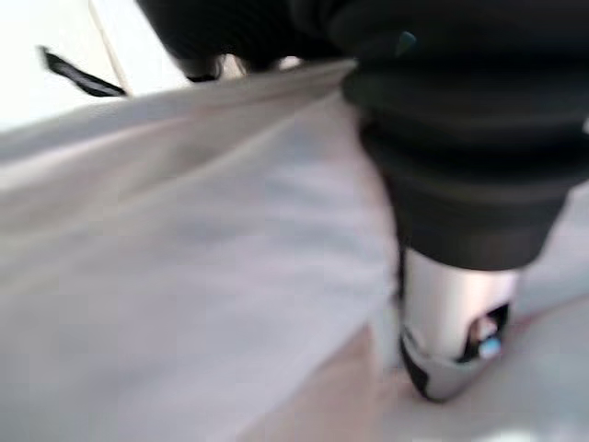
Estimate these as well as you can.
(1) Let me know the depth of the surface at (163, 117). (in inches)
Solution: approximately 3.7in
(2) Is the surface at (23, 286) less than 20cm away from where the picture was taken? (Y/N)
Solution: Y
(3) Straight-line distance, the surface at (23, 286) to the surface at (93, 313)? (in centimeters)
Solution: approximately 2.1cm
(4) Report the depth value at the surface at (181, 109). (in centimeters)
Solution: approximately 9.3cm
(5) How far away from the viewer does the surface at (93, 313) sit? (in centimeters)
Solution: approximately 7.9cm
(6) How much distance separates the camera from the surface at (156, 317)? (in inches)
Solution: approximately 3.1in
